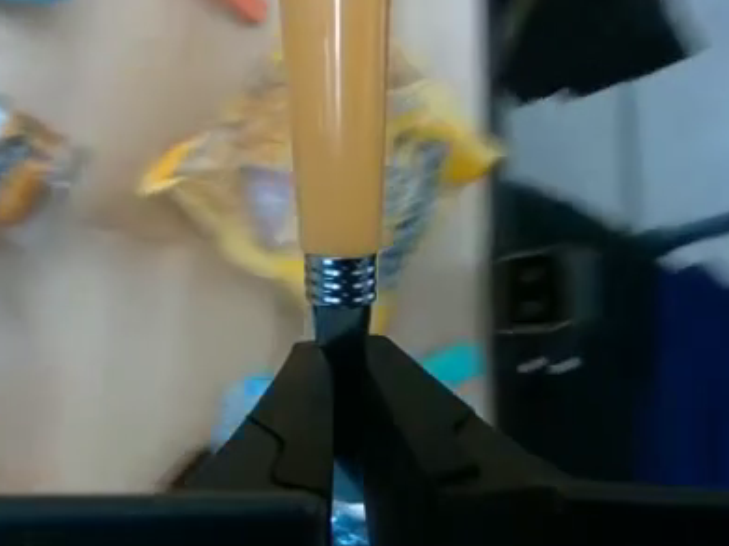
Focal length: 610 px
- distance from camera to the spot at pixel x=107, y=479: 218 millimeters
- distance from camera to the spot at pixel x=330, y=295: 98 millimeters
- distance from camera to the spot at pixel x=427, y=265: 338 millimeters
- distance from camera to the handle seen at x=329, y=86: 85 millimeters
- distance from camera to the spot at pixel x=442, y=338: 336 millimeters
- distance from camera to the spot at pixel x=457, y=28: 383 millimeters
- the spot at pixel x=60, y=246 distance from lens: 217 millimeters
